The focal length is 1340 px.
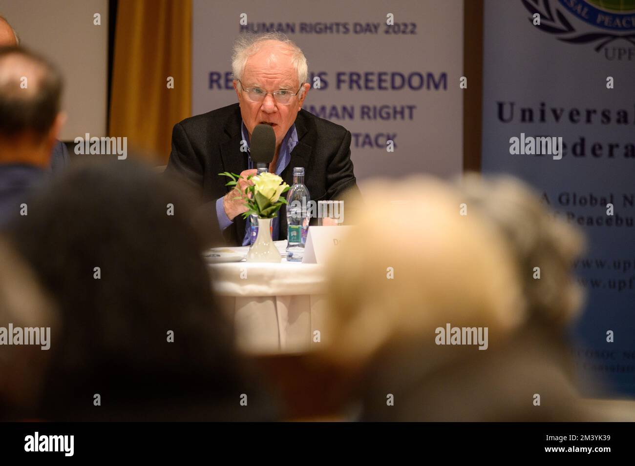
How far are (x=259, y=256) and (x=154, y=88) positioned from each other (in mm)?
4533

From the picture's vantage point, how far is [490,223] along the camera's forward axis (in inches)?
55.8

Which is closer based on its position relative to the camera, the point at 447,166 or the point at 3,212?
the point at 3,212

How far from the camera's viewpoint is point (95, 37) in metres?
8.66

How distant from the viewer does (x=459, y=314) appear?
140 cm

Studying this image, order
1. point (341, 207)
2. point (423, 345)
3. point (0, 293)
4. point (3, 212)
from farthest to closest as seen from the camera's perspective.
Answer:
point (341, 207) > point (3, 212) > point (423, 345) > point (0, 293)

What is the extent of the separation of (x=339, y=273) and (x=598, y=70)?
709 centimetres

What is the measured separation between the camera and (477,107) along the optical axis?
27.3 ft

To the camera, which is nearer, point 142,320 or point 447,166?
point 142,320

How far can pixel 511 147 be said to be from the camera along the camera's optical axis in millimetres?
8305

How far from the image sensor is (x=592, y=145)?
822 centimetres

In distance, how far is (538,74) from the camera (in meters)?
8.23

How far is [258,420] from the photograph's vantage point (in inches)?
56.8

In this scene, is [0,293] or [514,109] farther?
[514,109]

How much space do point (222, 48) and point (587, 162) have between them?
2.38 meters

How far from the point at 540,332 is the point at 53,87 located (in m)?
2.03

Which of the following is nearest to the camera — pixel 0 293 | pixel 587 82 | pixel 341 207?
pixel 0 293

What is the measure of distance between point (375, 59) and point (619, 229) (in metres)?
1.85

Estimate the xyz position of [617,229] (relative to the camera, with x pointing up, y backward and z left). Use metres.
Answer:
(0.02, -8.27, -1.85)

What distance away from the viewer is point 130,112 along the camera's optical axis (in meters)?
8.54

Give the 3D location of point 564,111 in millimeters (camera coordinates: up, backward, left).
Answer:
(748, -8219, -1512)

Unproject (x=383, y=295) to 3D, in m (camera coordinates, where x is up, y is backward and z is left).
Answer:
(-0.07, -1.41, -0.07)

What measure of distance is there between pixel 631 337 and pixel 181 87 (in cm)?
319
